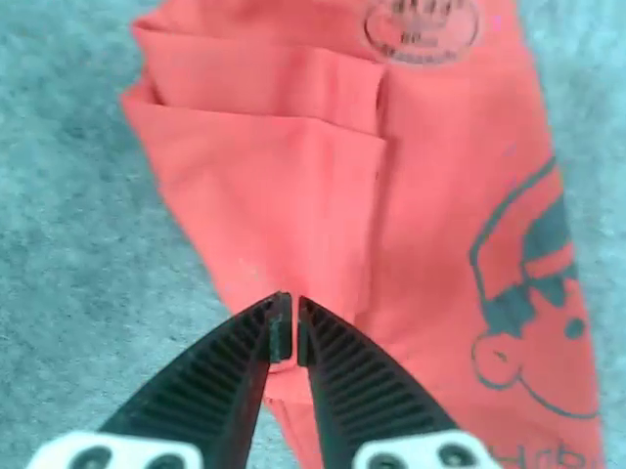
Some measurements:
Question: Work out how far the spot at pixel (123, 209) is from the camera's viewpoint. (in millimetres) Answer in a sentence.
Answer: From the lens, the spot at pixel (123, 209) is about 176 millimeters away.

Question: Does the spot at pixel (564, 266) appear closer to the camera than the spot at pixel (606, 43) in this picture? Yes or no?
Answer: No.

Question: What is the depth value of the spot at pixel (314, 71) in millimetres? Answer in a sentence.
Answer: The estimated depth of the spot at pixel (314, 71) from the camera is 152 millimeters.

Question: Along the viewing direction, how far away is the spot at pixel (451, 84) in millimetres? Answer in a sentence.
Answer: By my estimate, the spot at pixel (451, 84) is 163 millimeters from the camera.

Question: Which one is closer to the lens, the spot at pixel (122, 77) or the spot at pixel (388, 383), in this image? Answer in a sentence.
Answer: Comparing the spot at pixel (122, 77) and the spot at pixel (388, 383), the smaller distance from the camera belongs to the spot at pixel (388, 383).

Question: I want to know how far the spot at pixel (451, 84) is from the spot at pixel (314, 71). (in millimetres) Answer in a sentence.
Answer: The distance of the spot at pixel (451, 84) from the spot at pixel (314, 71) is about 51 millimeters.

